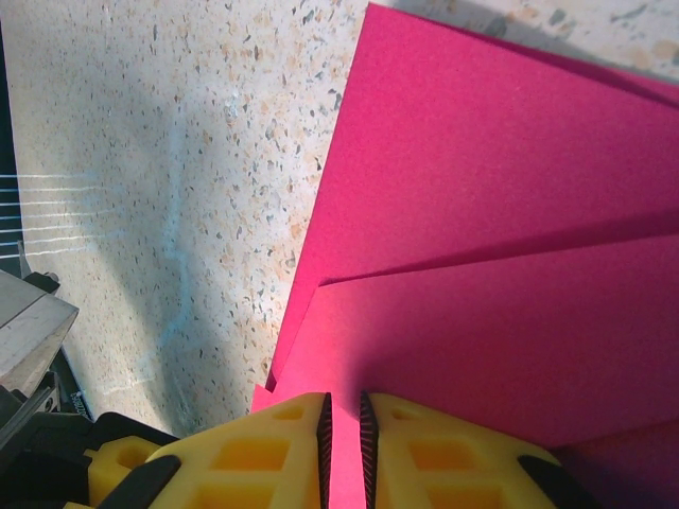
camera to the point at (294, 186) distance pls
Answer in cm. It's roughly 10.8cm from the lens.
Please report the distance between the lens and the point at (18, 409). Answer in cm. About 15.4cm from the camera.
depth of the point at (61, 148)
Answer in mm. I'd say 299mm.
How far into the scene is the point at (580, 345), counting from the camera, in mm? That's 62mm.
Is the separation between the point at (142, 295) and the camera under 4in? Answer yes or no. No
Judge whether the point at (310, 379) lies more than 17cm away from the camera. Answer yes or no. No
